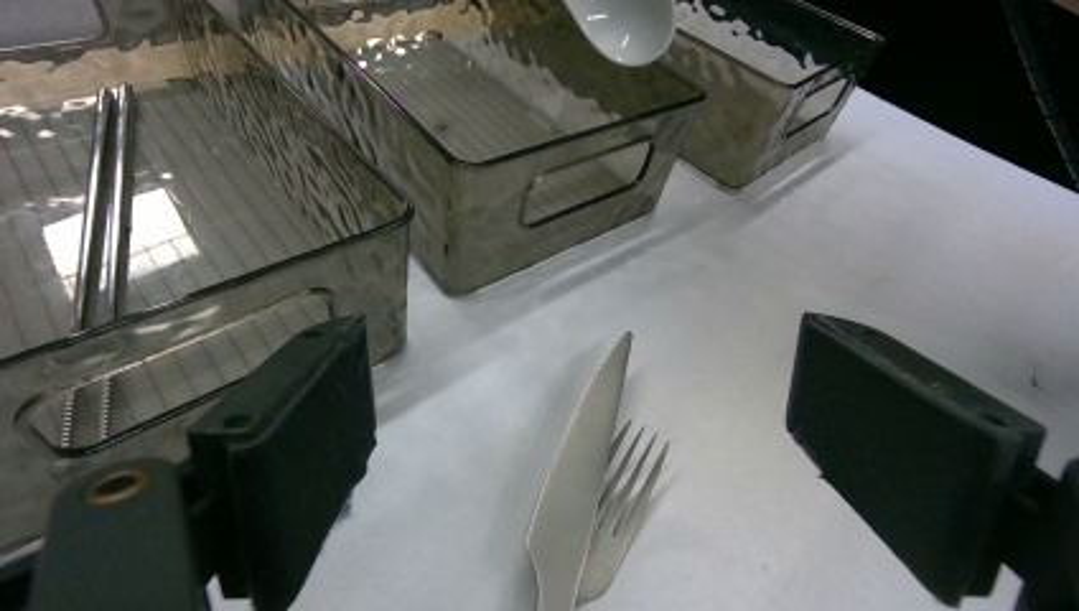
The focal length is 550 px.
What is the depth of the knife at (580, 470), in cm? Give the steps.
True size ≈ 1.8 cm
Endpoints: (553, 464), (602, 476)
Size in the image = √((602 - 553)² + (476 - 464)²) = 50 px
Distance from the camera = focal length × true size / size in the image = 550 × 1.8 / 50 = 19.8 cm
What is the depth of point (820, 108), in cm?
38.0
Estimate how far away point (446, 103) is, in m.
0.38
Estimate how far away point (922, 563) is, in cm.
7.0
